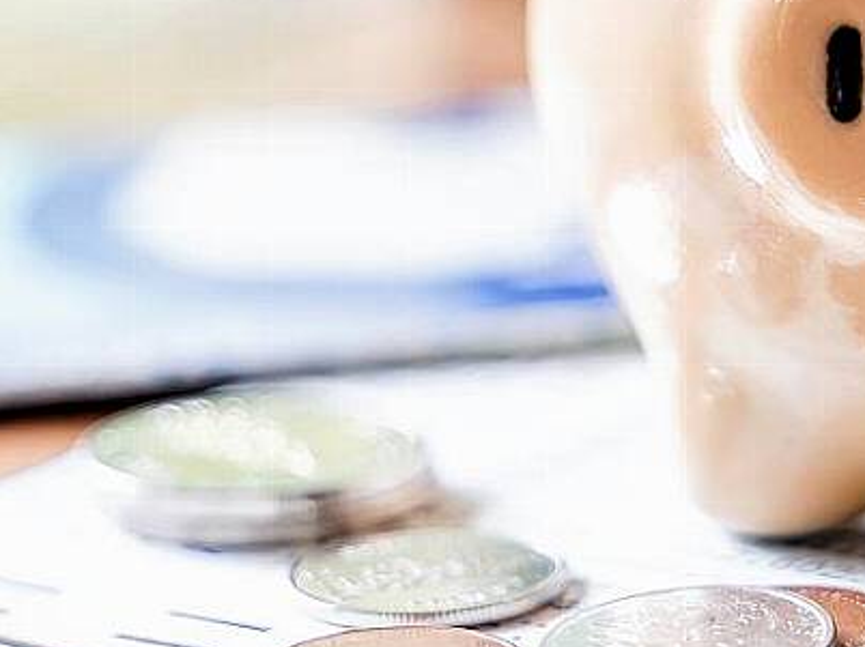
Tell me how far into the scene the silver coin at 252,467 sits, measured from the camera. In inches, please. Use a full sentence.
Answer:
The camera is separated from the silver coin at 252,467 by 13.0 inches.
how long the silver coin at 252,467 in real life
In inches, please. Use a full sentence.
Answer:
The overall length of the silver coin at 252,467 works out to 1.1 inches.
